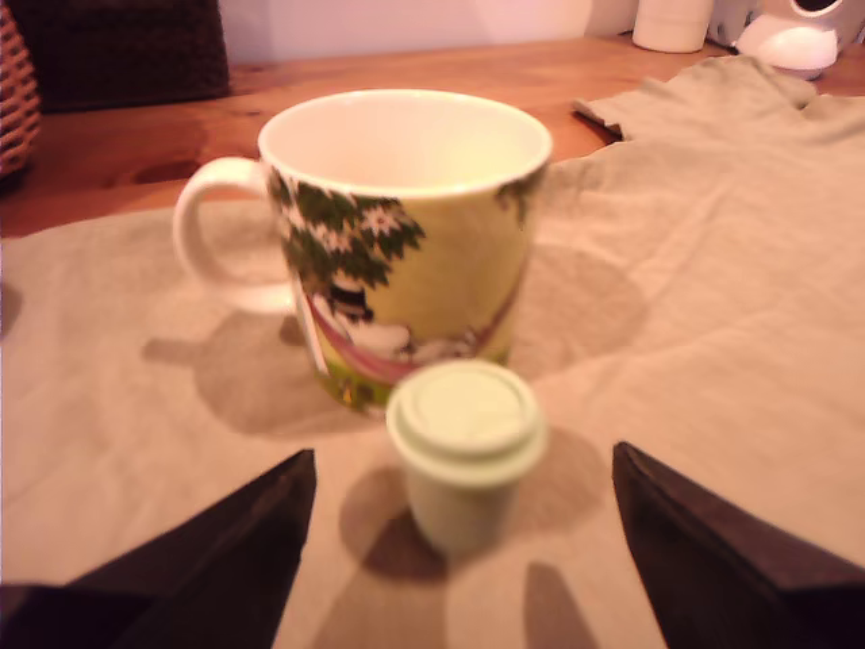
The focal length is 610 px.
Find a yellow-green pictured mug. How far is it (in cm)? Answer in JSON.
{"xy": [422, 284], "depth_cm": 15.6}
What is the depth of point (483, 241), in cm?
15.3
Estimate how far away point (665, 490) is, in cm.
10.3
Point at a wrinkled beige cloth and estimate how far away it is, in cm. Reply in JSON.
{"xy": [692, 318], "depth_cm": 23.6}
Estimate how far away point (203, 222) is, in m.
0.259
